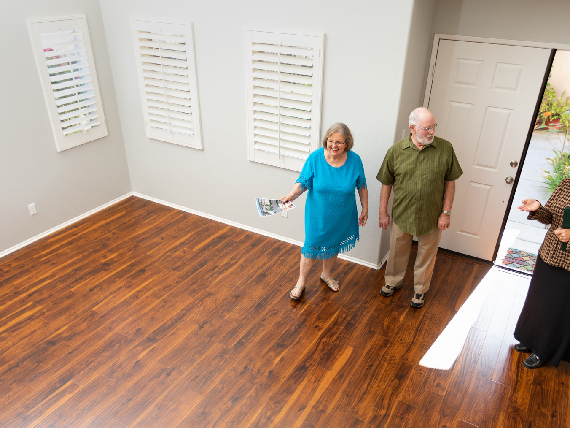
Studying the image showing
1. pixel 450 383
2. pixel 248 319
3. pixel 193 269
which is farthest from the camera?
pixel 193 269

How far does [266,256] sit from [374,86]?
1.80m

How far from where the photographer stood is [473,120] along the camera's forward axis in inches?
142

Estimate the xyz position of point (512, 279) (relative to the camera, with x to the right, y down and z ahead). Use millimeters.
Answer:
(1982, 567, 3822)

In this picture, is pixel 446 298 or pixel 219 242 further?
pixel 219 242

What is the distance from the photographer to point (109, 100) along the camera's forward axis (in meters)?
4.67

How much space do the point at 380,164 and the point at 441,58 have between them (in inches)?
38.9

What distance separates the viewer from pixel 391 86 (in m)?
3.22

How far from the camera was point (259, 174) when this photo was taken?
4.23 meters

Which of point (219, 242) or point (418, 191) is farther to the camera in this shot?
point (219, 242)

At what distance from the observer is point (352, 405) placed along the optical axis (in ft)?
8.75

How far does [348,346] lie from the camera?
3097 mm

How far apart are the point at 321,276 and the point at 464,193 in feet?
4.86

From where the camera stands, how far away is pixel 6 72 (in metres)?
3.77

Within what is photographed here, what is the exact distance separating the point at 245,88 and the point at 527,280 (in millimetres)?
2967

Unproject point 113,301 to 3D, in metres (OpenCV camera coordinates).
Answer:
(-1.36, 0.69, 3.54)

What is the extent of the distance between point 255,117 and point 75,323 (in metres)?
2.20

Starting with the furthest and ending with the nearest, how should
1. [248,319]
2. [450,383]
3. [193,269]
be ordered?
[193,269] → [248,319] → [450,383]

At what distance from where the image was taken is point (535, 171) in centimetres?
667

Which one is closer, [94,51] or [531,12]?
[531,12]

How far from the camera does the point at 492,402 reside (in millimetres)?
2678

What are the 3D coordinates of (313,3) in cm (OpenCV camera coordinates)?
(21, -158, 330)

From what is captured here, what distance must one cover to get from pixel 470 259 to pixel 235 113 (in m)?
2.58
